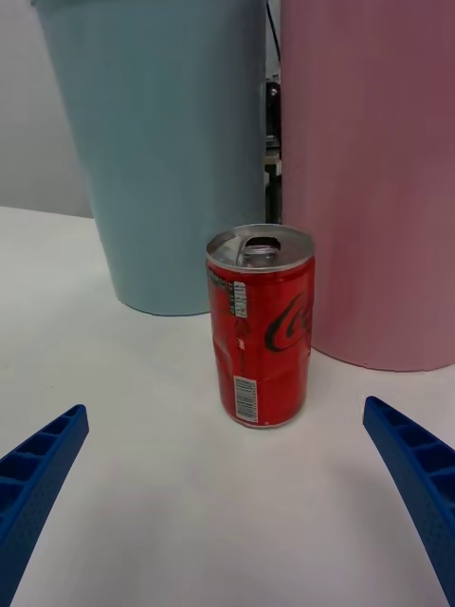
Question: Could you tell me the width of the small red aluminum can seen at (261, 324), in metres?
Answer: 0.050 metres

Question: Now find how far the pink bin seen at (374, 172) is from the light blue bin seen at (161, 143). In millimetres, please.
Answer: 134 millimetres

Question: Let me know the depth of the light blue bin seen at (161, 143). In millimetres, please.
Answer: 239 millimetres

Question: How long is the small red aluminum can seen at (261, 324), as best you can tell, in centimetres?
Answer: 11.1 centimetres

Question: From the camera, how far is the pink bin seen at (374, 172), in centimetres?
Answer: 18.2 centimetres

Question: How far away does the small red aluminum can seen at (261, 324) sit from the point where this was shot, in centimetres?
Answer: 17.0 centimetres

